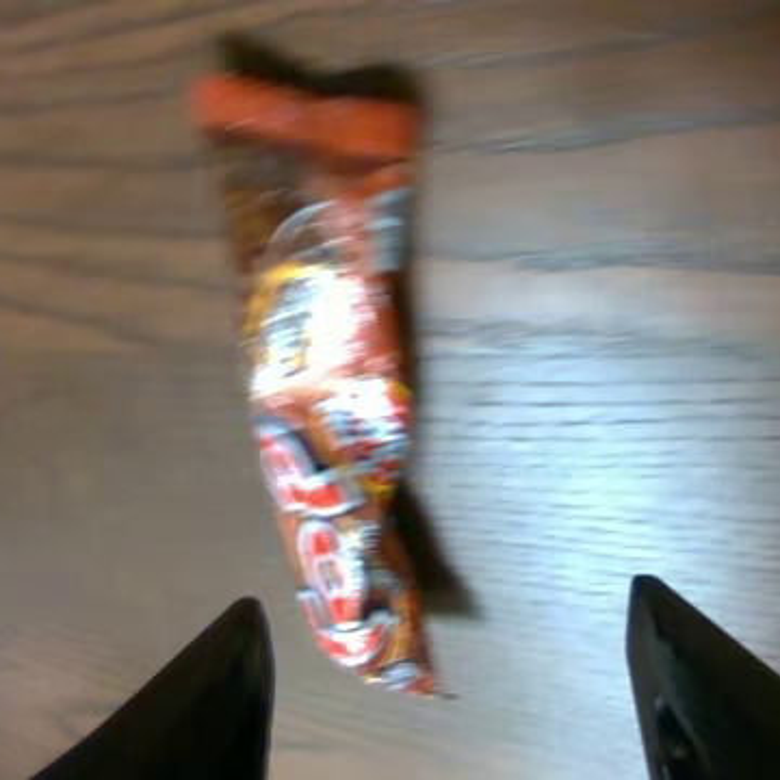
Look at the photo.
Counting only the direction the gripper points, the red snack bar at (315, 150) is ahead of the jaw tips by 8.4 cm.
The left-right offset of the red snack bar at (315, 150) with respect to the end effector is 2.4 cm to the left.
